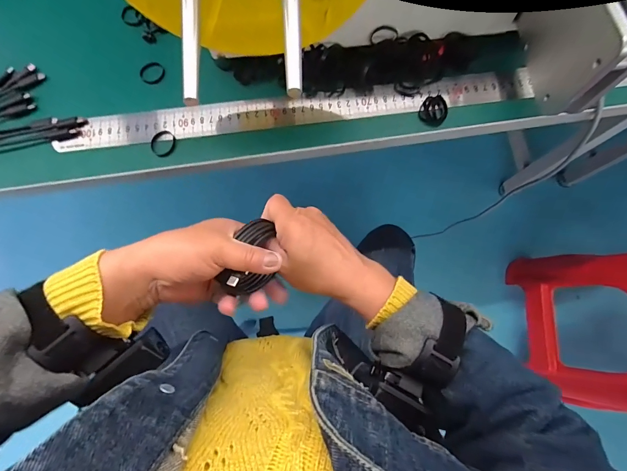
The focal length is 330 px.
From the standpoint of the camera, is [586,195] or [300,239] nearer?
[300,239]

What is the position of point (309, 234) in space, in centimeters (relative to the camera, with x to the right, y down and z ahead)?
(-0.3, -0.1, 26.7)

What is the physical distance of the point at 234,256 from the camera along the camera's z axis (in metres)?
0.240

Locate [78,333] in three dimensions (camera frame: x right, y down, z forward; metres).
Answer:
(-0.158, 0.066, 0.220)

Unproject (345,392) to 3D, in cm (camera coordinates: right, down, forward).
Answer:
(1.7, 8.3, 17.3)

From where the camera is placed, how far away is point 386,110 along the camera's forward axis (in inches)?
13.89

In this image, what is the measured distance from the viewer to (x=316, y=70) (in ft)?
1.169

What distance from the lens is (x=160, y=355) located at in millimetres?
257

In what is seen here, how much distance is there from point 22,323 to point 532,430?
13.55 inches

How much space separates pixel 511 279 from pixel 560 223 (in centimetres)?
22.5

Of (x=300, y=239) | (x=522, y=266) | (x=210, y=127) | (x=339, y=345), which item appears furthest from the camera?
(x=522, y=266)

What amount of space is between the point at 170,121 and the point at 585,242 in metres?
1.138

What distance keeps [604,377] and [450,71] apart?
78.7cm

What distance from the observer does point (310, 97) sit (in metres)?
0.361

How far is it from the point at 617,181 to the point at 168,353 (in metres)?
1.351

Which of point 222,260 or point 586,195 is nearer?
point 222,260

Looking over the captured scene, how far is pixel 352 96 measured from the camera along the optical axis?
1.174ft

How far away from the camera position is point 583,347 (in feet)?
3.293

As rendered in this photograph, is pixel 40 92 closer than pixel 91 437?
No

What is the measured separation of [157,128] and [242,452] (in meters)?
0.321

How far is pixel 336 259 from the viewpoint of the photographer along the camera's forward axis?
27.0cm

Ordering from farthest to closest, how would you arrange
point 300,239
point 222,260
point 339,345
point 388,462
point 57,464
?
point 339,345, point 300,239, point 222,260, point 388,462, point 57,464

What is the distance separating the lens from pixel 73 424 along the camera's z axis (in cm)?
12.9
